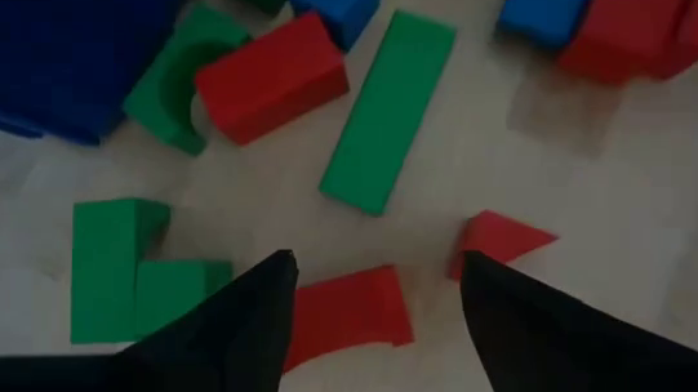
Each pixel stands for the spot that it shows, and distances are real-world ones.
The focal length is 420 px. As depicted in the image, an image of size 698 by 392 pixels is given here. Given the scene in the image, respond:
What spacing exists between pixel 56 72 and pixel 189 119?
5.6 cm

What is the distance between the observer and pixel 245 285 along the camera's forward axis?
0.081 meters

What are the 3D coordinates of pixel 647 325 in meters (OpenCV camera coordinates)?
(0.123, 0.054, 0.173)

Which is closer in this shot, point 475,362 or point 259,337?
point 259,337

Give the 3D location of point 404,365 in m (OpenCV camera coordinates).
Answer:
(0.024, 0.073, 0.181)

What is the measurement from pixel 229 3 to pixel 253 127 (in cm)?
7.7

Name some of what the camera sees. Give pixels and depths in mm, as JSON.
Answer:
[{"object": "red block", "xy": [347, 315], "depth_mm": 166}]

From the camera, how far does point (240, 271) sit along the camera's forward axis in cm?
19.4

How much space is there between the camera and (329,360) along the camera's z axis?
7.25 inches

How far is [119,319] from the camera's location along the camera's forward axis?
0.165 m

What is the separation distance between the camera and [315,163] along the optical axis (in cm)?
19.8

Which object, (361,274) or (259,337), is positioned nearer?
(259,337)

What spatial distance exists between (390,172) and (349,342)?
0.236ft

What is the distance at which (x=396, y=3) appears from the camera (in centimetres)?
20.4

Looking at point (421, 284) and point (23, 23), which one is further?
point (421, 284)

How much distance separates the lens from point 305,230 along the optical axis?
19.4cm

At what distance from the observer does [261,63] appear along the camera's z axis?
17.5 cm

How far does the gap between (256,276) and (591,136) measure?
0.549 ft
